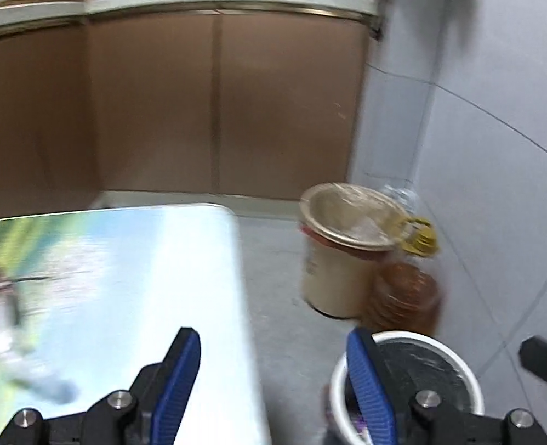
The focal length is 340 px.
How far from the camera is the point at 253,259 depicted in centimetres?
104.6

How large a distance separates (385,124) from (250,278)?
581 mm

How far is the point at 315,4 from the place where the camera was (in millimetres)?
821

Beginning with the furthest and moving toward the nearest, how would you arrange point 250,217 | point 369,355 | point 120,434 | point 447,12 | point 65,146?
point 250,217, point 65,146, point 447,12, point 369,355, point 120,434

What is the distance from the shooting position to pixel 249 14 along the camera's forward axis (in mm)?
847

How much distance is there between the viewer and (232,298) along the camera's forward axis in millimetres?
295

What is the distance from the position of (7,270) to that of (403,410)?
404 mm

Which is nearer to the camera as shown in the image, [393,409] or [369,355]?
[393,409]

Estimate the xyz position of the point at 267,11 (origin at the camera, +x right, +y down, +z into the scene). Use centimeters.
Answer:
(-1.7, -61.5, 84.1)

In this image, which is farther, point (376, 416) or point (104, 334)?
point (104, 334)

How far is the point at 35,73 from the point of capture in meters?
0.67

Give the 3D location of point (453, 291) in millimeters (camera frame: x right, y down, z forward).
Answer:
(387, 143, 642)

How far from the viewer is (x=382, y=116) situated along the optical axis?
835 millimetres

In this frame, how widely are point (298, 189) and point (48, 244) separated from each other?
3.002ft

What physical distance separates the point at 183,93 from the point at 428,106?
0.72 metres

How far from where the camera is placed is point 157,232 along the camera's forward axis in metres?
0.37

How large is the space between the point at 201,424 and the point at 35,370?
13.6 centimetres

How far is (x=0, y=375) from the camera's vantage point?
7.55 inches

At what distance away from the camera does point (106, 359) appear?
0.23 m

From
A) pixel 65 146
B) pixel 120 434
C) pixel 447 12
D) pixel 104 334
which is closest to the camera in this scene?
pixel 120 434

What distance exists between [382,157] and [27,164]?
38.26 inches

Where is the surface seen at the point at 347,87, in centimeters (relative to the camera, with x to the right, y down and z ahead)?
(22.5, -41.7, 96.3)

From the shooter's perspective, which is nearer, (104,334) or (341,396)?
(104,334)
